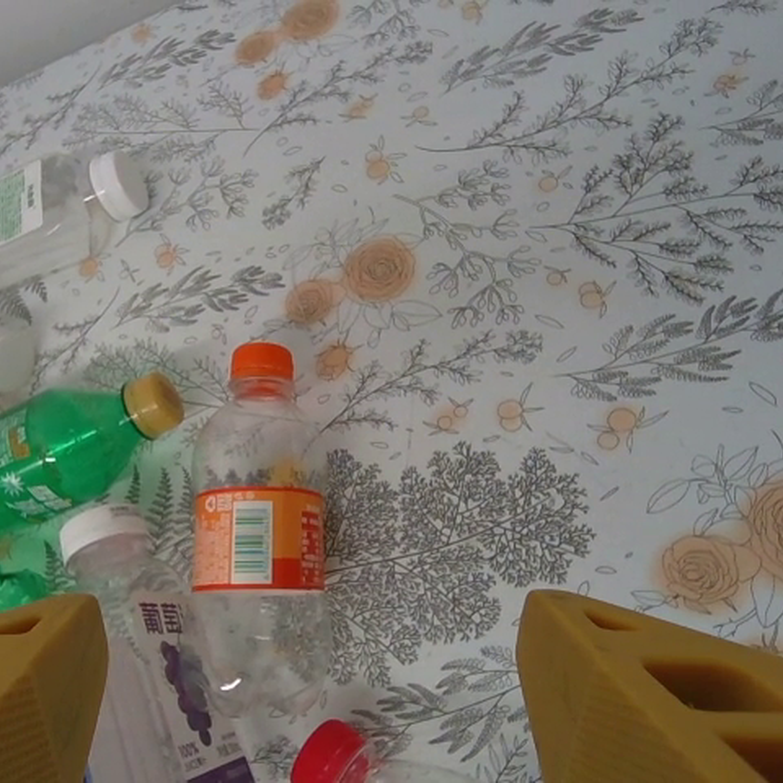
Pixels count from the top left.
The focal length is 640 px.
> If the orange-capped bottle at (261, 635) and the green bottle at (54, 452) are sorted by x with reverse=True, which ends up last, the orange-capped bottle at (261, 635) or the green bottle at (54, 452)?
the green bottle
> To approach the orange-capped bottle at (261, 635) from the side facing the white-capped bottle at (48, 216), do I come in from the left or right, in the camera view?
left
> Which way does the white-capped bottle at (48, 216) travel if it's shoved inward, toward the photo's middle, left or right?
right
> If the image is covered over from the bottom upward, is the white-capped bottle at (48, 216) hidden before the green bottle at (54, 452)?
no
